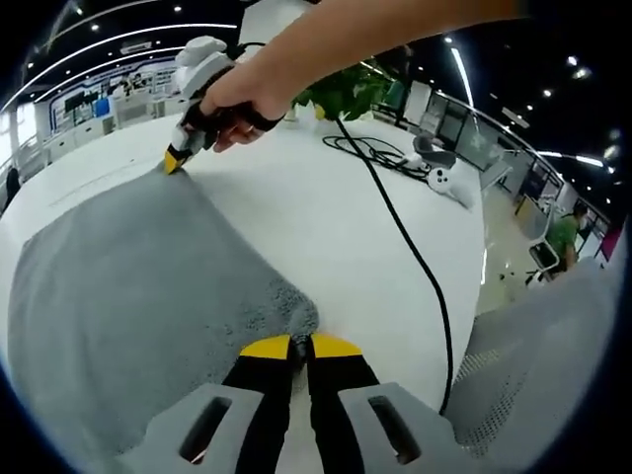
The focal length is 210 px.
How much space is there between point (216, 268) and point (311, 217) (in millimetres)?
130

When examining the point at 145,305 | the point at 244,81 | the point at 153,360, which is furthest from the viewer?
the point at 244,81

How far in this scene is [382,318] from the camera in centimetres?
16.0

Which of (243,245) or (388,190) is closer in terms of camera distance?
(243,245)

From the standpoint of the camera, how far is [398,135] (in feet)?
3.286

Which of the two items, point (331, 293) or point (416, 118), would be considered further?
point (416, 118)

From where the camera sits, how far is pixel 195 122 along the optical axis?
0.614ft

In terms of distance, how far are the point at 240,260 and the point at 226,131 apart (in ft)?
0.572

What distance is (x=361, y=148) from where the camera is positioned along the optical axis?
54.2 centimetres

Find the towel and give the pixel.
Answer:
[128,296]

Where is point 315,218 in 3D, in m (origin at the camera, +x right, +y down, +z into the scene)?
(0.005, -0.028, 0.246)

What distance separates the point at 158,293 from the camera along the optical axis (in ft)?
0.414

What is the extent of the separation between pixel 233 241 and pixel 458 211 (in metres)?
0.447

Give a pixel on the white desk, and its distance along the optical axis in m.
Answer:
(336,227), 0.241 m

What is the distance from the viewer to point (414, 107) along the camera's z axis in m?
4.894

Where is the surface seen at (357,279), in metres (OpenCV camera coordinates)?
(0.043, 0.035, 0.188)

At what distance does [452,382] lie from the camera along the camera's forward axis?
0.386 feet

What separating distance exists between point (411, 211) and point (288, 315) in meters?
0.274

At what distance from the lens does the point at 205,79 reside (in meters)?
0.157

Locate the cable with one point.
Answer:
(412, 247)
